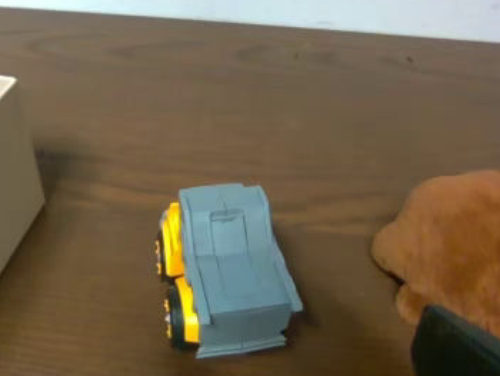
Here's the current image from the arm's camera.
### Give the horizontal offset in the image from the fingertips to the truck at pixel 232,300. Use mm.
From here, 19 mm right.

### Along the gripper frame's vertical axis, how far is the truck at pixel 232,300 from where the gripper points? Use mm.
The TCP, moving up or down in the end effector's frame to center on the truck at pixel 232,300, needs to go 69 mm down.

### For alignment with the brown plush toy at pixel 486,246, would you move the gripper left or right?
Hmm, right.

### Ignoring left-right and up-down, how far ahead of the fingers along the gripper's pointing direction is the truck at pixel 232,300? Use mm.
93 mm along the approach axis.

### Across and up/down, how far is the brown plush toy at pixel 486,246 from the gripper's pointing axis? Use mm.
Move the gripper 145 mm right and 58 mm down.

